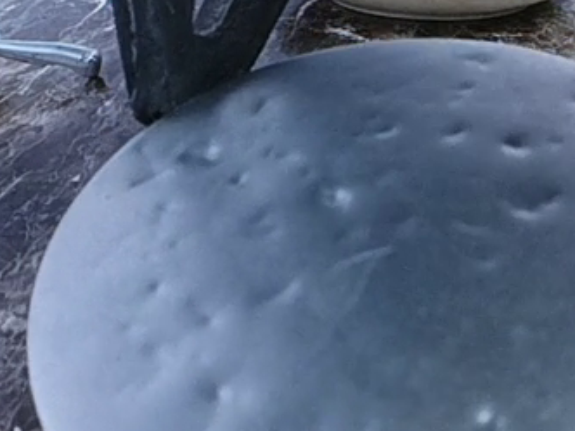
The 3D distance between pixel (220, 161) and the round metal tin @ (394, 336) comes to 34 mm.
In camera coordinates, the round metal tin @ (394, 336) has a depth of 50 mm.
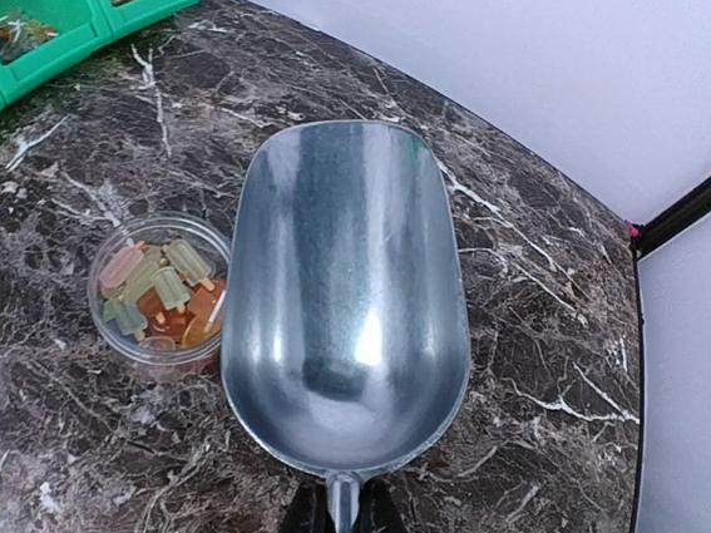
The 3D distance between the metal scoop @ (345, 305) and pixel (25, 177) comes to 294 mm.
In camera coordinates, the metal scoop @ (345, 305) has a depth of 118 mm.
